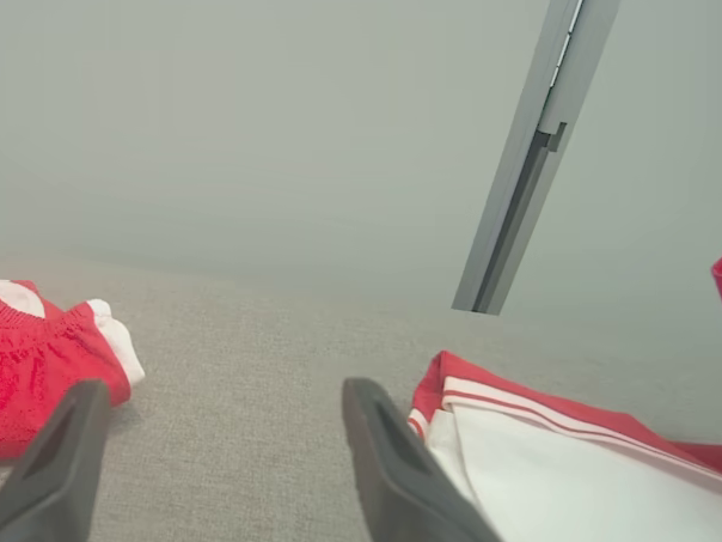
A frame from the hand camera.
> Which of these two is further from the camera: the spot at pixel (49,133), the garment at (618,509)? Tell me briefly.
The spot at pixel (49,133), it's more distant.
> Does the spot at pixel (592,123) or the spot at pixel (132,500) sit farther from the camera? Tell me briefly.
It would be the spot at pixel (592,123).
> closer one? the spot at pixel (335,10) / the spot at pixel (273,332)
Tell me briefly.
That's the spot at pixel (273,332).
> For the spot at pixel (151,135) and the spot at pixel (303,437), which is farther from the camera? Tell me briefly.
Probably the spot at pixel (151,135).
